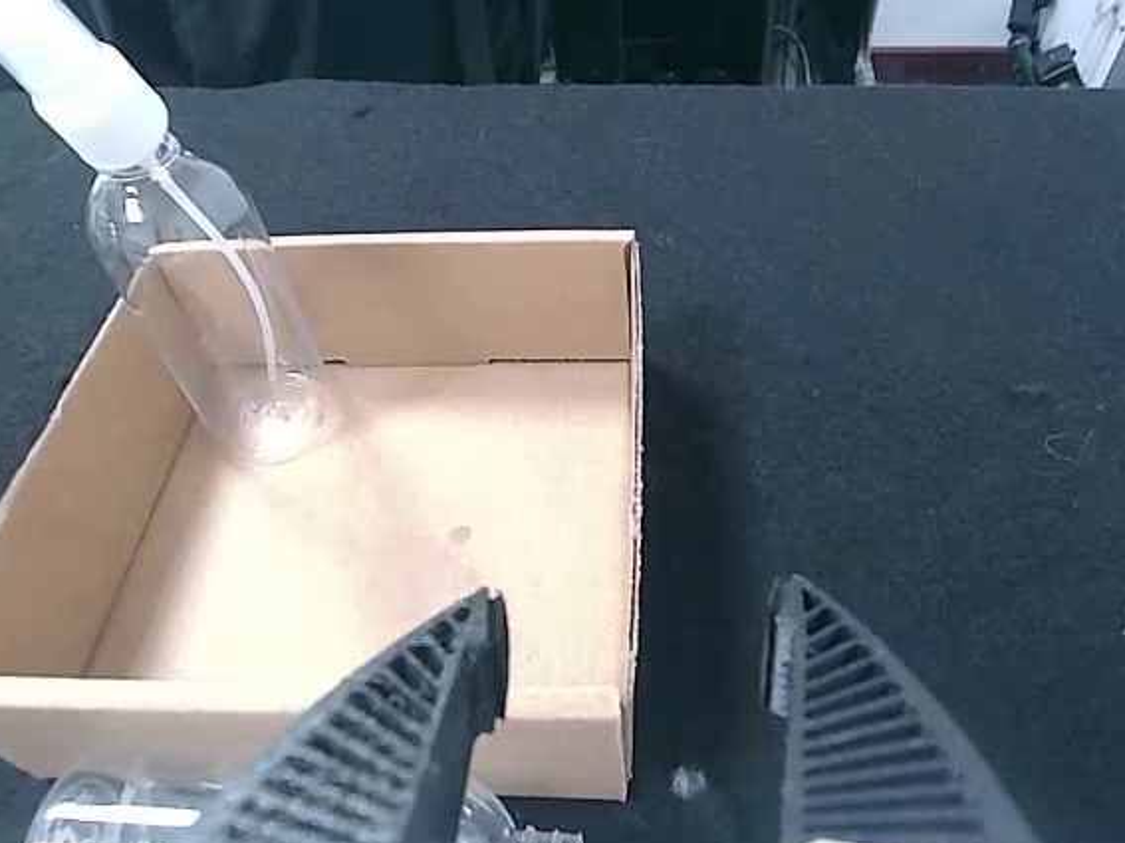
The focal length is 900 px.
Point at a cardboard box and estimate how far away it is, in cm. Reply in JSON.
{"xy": [161, 596], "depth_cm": 24.7}
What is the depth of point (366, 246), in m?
0.250
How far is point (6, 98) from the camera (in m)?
0.412
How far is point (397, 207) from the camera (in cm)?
34.0
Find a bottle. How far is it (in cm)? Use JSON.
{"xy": [179, 239], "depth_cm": 21.2}
